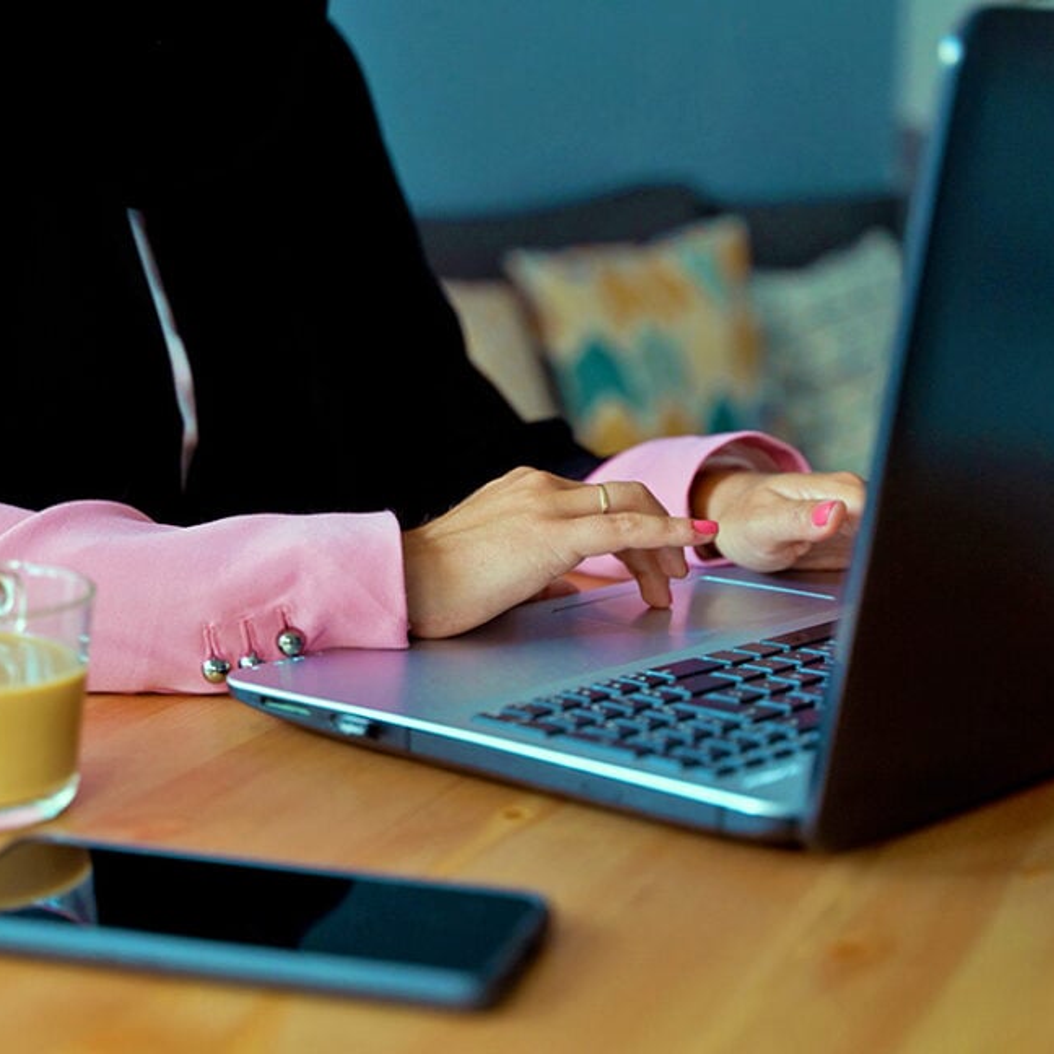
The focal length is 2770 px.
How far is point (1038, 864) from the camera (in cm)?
75.2
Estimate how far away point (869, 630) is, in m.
0.70
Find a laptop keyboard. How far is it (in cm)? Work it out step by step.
Position in the image: (693, 709)
Edges: (475, 719), (822, 690)
Size in pixels = sqrt((822 - 475)^2 + (719 - 690)^2) = 348 px
Real size ≈ 10.1 cm
Depth = focal length * real size / size in pixels = 2770 * 10.1 / 348 = 80.4 cm
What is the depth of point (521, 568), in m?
0.92
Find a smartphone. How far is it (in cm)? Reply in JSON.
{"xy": [244, 919], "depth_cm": 68.9}
